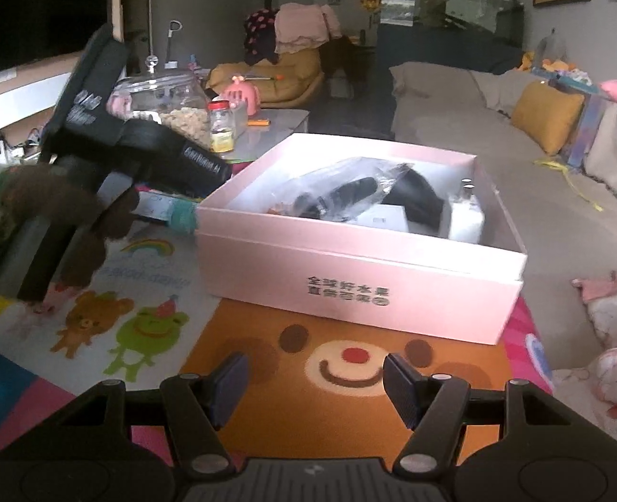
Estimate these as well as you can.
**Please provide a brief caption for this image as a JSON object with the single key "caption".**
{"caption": "An open pink box containing assorted items, viewed from above a pair of black gripper jaws"}

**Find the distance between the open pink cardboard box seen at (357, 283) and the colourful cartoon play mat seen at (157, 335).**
around 5.2 in

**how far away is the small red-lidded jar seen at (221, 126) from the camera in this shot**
around 36.7 in

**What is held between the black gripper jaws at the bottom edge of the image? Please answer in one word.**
Nothing

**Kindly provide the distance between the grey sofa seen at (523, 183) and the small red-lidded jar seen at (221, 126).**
around 31.1 in

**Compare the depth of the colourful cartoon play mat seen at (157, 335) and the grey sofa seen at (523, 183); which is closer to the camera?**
the colourful cartoon play mat

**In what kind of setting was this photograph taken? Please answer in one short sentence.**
The photograph was taken in a living room.

